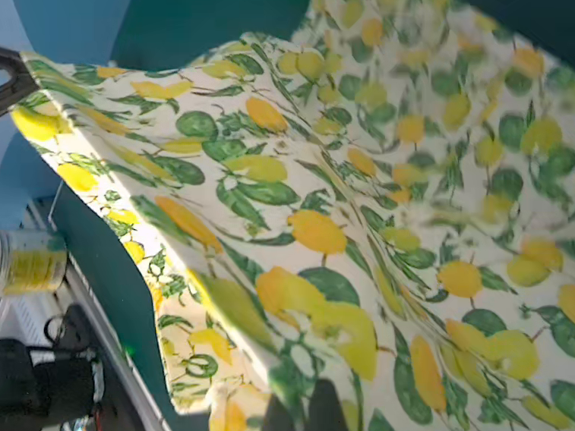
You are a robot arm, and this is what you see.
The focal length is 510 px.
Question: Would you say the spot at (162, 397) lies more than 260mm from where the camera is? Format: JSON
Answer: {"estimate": true}

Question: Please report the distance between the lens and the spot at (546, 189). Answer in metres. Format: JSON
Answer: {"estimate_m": 0.307}

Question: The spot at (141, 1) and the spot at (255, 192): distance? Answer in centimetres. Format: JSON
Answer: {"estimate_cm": 56.8}

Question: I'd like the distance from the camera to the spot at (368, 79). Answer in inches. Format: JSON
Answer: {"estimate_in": 15.7}

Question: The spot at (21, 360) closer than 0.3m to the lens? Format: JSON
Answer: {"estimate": false}

